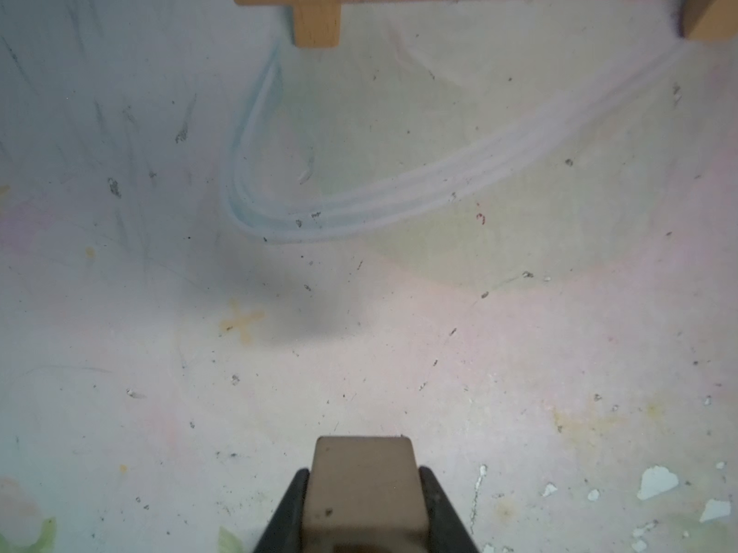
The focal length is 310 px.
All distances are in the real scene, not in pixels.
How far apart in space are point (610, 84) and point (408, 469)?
0.533 ft

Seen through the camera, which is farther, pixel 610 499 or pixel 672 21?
pixel 610 499

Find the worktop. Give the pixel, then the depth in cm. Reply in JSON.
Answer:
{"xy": [409, 311], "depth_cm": 15.3}

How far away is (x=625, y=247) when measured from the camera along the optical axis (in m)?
0.14

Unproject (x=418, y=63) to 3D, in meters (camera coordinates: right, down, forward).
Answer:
(0.021, -0.085, 0.138)

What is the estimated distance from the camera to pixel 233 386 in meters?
0.16

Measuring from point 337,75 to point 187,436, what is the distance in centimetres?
19.0

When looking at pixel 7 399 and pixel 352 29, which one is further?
pixel 7 399

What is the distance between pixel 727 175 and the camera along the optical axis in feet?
0.46

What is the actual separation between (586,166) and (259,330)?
0.17 meters

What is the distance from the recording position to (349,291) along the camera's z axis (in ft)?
0.50

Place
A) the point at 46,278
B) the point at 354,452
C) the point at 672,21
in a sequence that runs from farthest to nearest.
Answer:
the point at 46,278 → the point at 672,21 → the point at 354,452

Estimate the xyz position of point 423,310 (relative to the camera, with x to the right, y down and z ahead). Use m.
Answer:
(0.026, 0.017, 0.153)

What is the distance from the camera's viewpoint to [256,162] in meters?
0.15

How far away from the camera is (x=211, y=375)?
16.2 centimetres

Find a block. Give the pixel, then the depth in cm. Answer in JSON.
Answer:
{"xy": [364, 494], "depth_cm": 7.5}

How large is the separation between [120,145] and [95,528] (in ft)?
0.69

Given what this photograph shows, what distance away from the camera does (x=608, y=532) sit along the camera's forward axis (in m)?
0.16

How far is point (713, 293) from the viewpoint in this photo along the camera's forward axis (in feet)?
0.48
